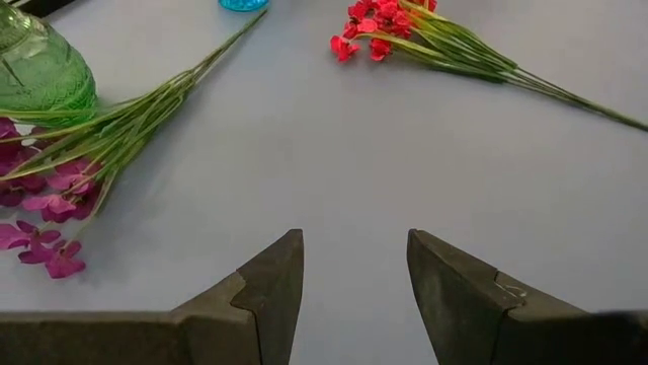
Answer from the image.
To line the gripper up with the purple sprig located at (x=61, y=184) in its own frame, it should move 20.1 centimeters left and 2.3 centimeters down.
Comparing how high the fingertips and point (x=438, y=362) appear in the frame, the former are higher.
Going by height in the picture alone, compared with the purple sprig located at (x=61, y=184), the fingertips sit lower.
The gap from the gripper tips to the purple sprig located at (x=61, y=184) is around 23.6 centimeters.
